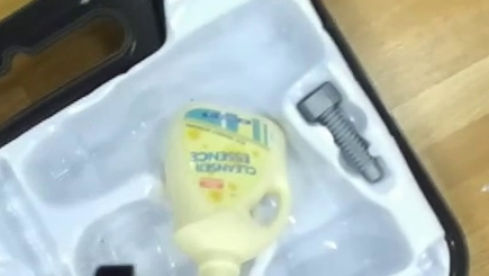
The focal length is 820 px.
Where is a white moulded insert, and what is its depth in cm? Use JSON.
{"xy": [232, 39], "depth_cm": 39.7}
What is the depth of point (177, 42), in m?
0.396
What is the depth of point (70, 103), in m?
0.392
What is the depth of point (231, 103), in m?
0.399
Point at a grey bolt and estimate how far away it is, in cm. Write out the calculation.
Pixel: (340, 128)
Edge pixels: (311, 90), (373, 183)
Size in pixels = √((373 - 311)² + (183 - 90)²) = 112 px
Actual size ≈ 5.5 cm
Distance from the camera = focal length × actual size / size in pixels = 820 × 5.5 / 112 = 40.3 cm
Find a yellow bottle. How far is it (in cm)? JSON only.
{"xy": [225, 176], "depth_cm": 37.2}
